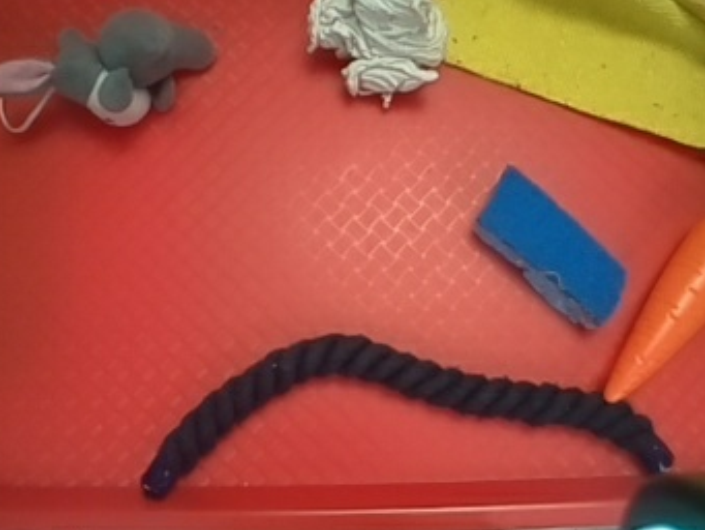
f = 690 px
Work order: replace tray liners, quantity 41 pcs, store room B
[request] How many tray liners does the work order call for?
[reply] 41 pcs
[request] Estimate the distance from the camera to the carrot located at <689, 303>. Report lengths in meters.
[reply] 0.278 meters
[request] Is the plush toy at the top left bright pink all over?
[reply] No, the plush toy is mostly grey.
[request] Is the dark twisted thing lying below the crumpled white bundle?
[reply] Yes, it's below it.
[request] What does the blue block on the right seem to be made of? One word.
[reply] Sponge
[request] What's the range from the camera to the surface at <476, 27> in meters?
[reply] 0.317 meters
